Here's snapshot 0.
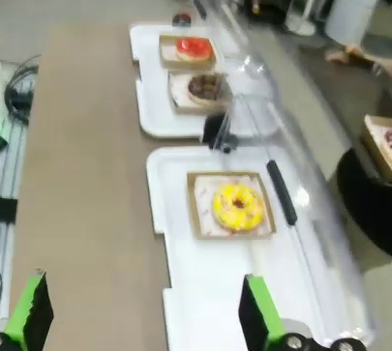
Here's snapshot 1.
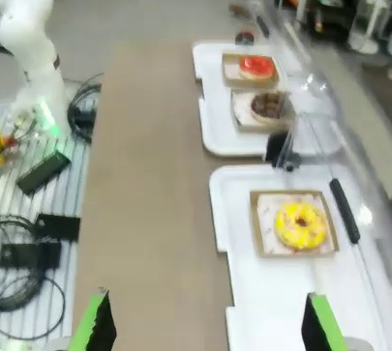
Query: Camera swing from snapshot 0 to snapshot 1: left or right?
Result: left
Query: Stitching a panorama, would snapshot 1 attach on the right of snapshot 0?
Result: no
